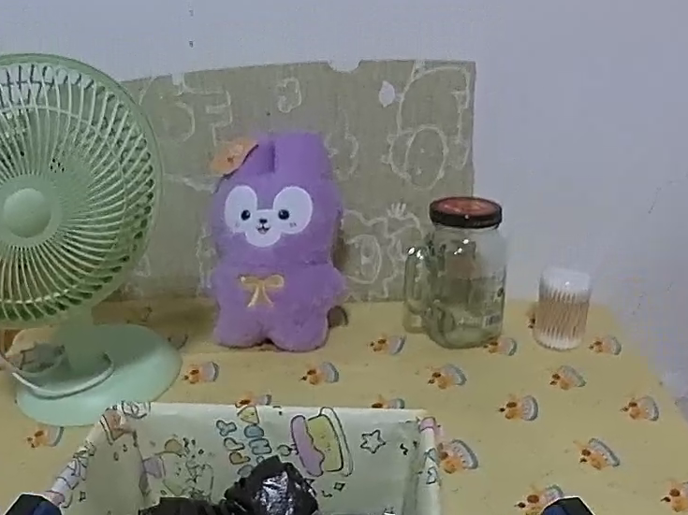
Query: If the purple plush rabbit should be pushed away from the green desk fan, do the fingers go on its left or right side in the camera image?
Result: left
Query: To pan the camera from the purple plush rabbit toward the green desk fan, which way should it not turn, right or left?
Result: right
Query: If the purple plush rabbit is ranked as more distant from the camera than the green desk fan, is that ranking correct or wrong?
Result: correct
